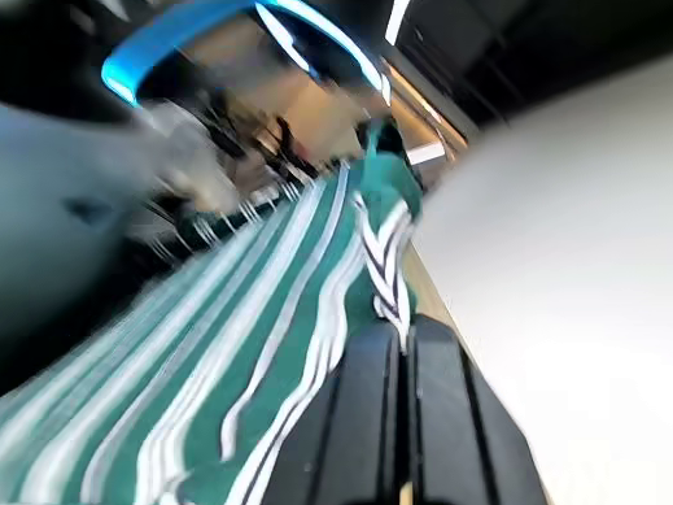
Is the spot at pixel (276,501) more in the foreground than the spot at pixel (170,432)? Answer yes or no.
Yes.
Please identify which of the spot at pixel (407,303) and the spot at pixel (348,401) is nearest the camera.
The spot at pixel (348,401).
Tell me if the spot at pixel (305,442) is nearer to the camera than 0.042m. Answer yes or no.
No.
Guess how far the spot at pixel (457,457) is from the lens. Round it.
0.06m.
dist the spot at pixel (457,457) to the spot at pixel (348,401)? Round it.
0.02m.
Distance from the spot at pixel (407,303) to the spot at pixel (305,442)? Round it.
0.04m.
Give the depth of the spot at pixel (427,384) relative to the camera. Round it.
0.07m.
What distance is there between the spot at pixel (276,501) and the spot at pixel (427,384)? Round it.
0.03m.
